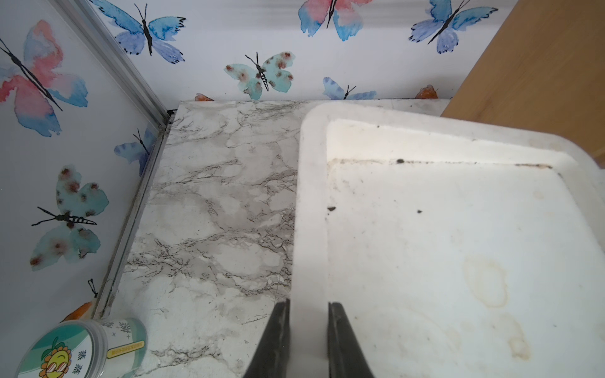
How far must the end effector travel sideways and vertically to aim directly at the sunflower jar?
0.245 metres left / 0.163 metres down
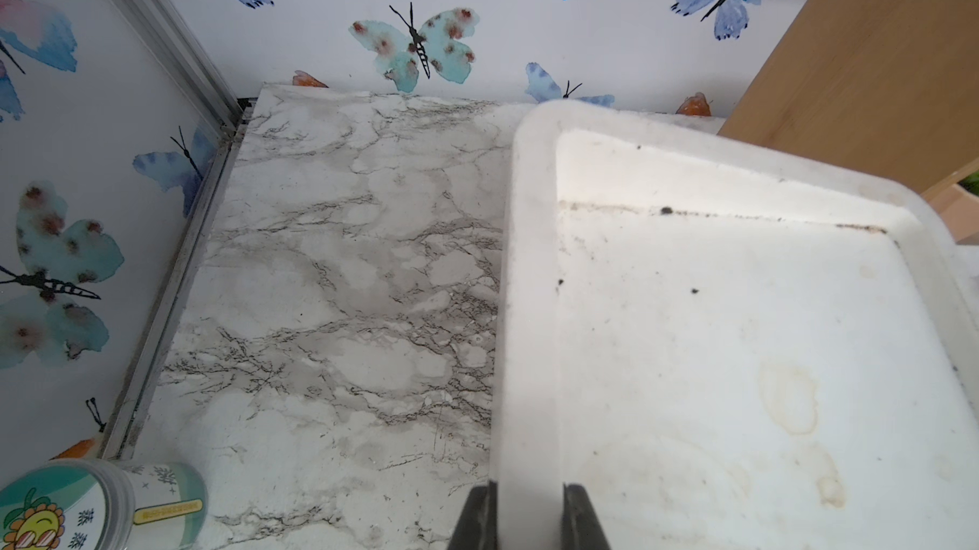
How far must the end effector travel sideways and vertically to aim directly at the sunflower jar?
0.259 metres left / 0.129 metres down
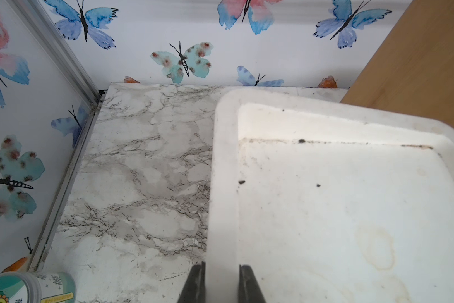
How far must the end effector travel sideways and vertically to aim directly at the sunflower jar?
0.244 metres left / 0.158 metres down
